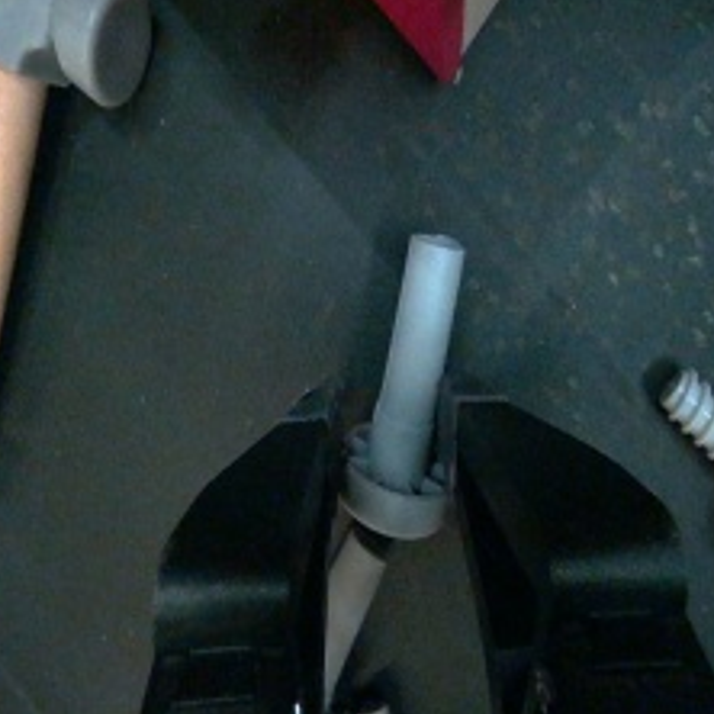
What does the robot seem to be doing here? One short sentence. The gripper seems to be grasping a grey plastic part off a dark surface.
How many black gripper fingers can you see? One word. Two
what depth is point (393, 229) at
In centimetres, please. about 14.9 cm
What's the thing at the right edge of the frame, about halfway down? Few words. a light grey threaded screw-like piece
